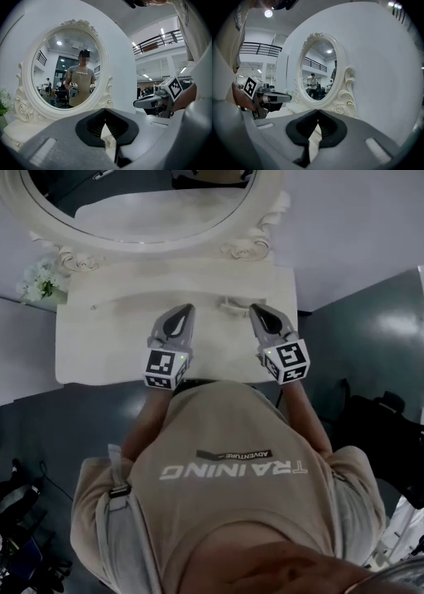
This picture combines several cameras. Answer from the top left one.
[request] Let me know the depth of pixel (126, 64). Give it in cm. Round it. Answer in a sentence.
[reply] From where the picture was taken, pixel (126, 64) is about 61 cm away.
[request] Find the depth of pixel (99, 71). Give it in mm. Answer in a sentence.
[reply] From the viewpoint of this photo, pixel (99, 71) is 369 mm away.
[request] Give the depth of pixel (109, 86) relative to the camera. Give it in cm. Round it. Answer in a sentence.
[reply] Pixel (109, 86) sits 39 cm from the camera.
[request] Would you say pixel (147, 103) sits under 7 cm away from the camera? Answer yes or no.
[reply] No.
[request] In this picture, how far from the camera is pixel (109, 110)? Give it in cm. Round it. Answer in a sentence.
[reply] The distance between the lens and pixel (109, 110) is 10 cm.
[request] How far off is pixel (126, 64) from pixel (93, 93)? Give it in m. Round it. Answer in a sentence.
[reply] The straight-line distance between pixel (93, 93) and pixel (126, 64) is 0.55 m.
